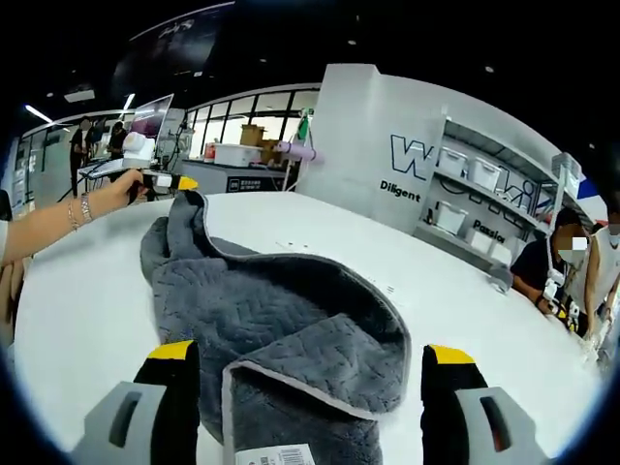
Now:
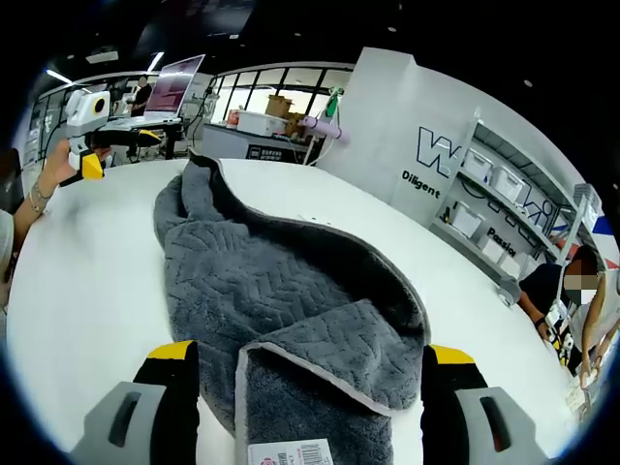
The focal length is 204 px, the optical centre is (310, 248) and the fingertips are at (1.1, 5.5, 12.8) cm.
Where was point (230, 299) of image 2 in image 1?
[213, 327]
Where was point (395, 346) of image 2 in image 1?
[374, 353]
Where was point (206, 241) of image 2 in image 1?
[188, 278]
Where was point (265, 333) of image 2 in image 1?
[246, 353]
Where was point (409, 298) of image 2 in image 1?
[381, 306]
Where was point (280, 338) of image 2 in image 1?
[257, 356]
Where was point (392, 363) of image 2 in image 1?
[372, 369]
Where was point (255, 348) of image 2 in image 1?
[236, 367]
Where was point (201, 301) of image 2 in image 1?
[186, 330]
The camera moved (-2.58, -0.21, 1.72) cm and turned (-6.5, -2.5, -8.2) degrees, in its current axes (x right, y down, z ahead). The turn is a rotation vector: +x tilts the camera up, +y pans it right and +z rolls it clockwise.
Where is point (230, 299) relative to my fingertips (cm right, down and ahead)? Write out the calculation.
In image 1: (213, 327)
Lens distortion: too large to triangulate
Depth ≈ 17.6 cm
Right of the camera ≈ -7.5 cm
Down from the camera ≈ 4.8 cm
From the fingertips = (right, down, depth) - fingertips = (-7.5, 4.8, 17.6) - (1.1, 5.5, 12.8) = (-8.6, -0.7, 4.8) cm
If I closed now, would that point be between the fingertips? no
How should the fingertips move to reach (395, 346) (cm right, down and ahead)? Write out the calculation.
In image 1: (374, 353)
Lens distortion: too large to triangulate
Depth ≈ 17.7 cm
Right of the camera ≈ 8.6 cm
Down from the camera ≈ 9.9 cm
From the fingertips = (right, down, depth) - fingertips = (8.6, 9.9, 17.7) - (1.1, 5.5, 12.8) = (7.5, 4.4, 4.9) cm
If I closed now, would that point be between the fingertips? no
